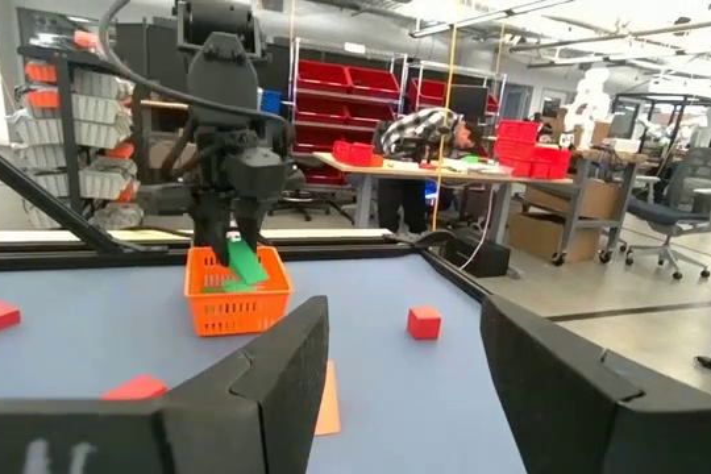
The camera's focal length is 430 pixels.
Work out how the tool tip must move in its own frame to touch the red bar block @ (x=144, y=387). Left: 195 mm, down: 187 mm and forward: 191 mm
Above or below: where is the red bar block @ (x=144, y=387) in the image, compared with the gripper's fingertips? Below
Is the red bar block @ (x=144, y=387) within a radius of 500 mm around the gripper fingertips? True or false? True
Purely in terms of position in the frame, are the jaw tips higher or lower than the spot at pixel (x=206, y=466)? Higher
